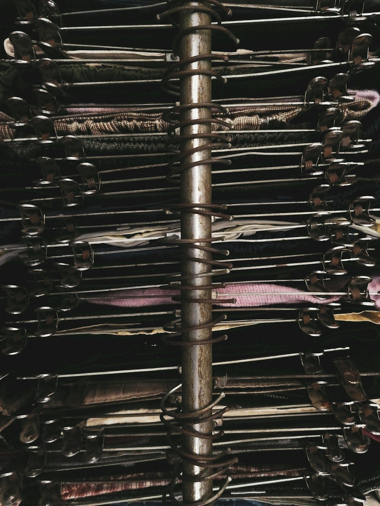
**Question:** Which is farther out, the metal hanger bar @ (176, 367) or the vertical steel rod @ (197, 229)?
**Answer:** The more distant is the metal hanger bar.

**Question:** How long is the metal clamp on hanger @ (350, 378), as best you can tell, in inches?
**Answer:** Roughly 2.0 inches.

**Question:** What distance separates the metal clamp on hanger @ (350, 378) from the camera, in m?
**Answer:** 0.374 meters, roughly.

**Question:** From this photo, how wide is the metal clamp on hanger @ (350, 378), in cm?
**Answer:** Best guess: 2.2 centimeters.

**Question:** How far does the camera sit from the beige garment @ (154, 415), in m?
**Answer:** 0.387 meters from the camera.

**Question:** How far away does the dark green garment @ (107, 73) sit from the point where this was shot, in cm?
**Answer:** Somewhere near 35.5 centimeters.

